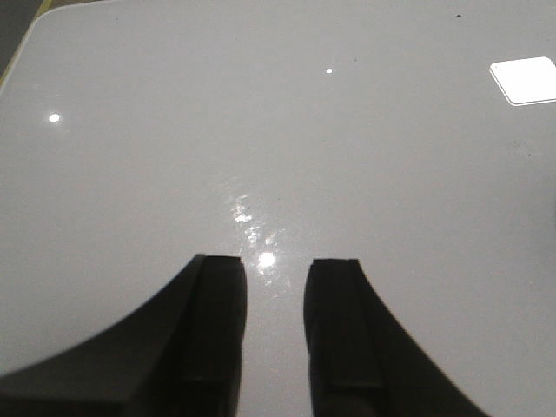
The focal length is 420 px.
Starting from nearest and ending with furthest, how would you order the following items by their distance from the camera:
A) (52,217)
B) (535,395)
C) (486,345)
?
(535,395)
(486,345)
(52,217)

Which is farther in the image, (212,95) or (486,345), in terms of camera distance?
(212,95)

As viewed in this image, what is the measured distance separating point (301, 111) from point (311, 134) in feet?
0.129

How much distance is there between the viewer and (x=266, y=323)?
0.337 metres

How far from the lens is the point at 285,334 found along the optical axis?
0.330 m

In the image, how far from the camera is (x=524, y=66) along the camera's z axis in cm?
49.7

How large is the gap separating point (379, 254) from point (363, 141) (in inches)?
5.32

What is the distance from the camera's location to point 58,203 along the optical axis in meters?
0.439

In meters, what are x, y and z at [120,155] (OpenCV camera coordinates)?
(-0.175, -0.037, 0.473)

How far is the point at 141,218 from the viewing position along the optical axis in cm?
41.6

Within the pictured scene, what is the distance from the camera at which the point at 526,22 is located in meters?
0.550

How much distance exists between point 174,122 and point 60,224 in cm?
16.5

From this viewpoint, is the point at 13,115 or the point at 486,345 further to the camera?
the point at 13,115

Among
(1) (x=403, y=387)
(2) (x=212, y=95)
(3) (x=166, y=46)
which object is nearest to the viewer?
(1) (x=403, y=387)

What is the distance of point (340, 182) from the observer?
0.418 metres

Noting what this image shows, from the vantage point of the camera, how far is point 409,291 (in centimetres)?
34.2

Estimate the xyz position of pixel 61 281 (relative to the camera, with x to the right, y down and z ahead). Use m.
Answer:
(-0.193, 0.082, 0.381)

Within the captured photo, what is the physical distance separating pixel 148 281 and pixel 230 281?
0.293 metres

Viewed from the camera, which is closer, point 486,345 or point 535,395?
point 535,395

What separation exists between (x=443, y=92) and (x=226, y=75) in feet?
0.863

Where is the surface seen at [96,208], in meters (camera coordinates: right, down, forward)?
(-0.182, 0.019, 0.430)

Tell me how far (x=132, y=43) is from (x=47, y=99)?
5.64 inches

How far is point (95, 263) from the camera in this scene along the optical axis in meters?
0.389
